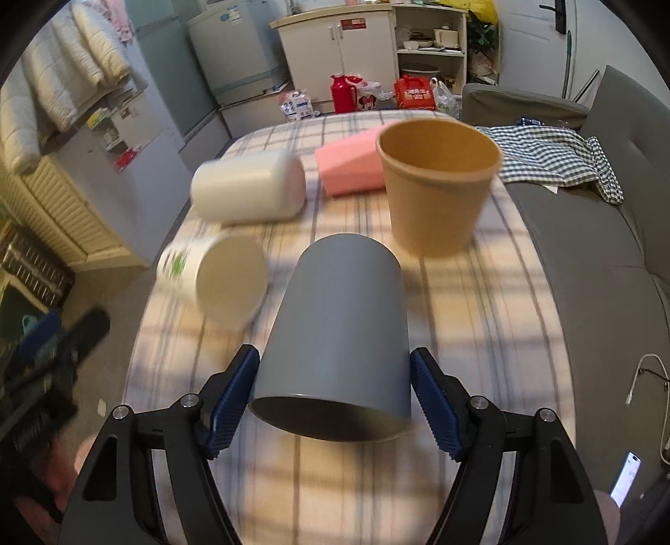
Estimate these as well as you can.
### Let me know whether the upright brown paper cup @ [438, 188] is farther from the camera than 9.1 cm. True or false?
True

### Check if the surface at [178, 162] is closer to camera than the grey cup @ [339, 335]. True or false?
False

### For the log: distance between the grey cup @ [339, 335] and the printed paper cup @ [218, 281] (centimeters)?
Around 10.6 cm

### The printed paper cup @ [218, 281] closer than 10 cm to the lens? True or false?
False

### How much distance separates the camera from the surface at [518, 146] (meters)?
Around 0.565 m

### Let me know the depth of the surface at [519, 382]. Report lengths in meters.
Around 0.136 m

